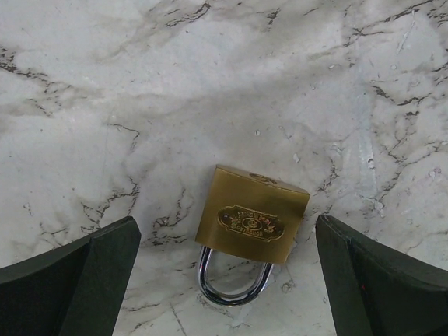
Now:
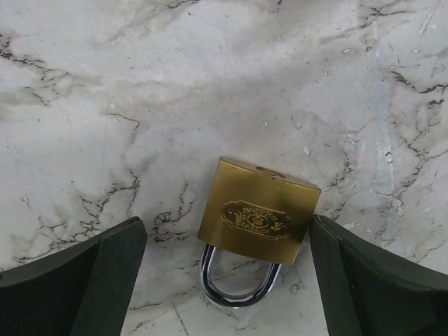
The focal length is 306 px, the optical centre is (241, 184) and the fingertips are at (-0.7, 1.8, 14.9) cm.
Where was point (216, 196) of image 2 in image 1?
[213, 201]
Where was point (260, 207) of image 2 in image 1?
[254, 211]
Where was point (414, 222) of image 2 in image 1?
[395, 222]
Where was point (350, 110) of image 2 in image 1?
[335, 121]
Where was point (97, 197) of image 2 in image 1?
[98, 204]
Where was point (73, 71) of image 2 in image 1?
[76, 84]
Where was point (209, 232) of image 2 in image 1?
[206, 236]
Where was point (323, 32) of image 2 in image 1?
[311, 49]
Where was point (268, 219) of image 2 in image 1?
[262, 222]
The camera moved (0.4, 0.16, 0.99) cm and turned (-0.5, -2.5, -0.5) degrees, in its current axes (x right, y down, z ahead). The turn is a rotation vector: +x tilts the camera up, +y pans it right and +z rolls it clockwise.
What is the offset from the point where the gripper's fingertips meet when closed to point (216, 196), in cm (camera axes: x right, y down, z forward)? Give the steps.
Same point in image 1: (213, 201)
Lens distortion: small
With the camera's turn undone = (213, 201) rotated by (0.5, 2.5, 0.5) degrees = (226, 198)
Parallax in x = 226 − 216 = 10 px
Pixels from centre = 226 − 241 = -15 px
Depth = (focal length × move right − pixels from centre × move ahead) / parallax = (306 × 0.4 − (-15) × 0.99) / 10 = (122.4 − (-14.85)) / 10 = 137.25 / 10 = 13.7 cm
Right of the camera = (x − centre x) × depth / focal length = (216 − 241) × 13.7 / 306 = -1.1 cm
Down from the camera = (y − centre y) × depth / focal length = (196 − 184) × 13.7 / 306 = 0.5 cm
Offset = (right, down, depth) − fingertips = (-1.1, 0.5, 13.7) − (-0.7, 1.8, 14.9) = (-0.4, -1.3, -1.2) cm
Between the fingers? maybe
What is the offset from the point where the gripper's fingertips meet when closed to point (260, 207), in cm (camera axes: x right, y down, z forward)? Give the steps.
Same point in image 1: (254, 211)
Lens distortion: small
With the camera's turn undone = (254, 211) rotated by (0.5, 2.5, 0.5) degrees = (267, 209)
Parallax in x = 267 − 260 = 7 px, too small to triangulate
Depth by eye ≈ 13.4 cm
Right of the camera = (x − centre x) × depth / focal length = (260 − 241) × 13.4 / 306 = 0.8 cm
Down from the camera = (y − centre y) × depth / focal length = (207 − 184) × 13.4 / 306 = 1.0 cm
Offset = (right, down, depth) − fingertips = (0.8, 1.0, 13.4) − (-0.7, 1.8, 14.9) = (1.5, -0.8, -1.5) cm
Between the fingers? maybe
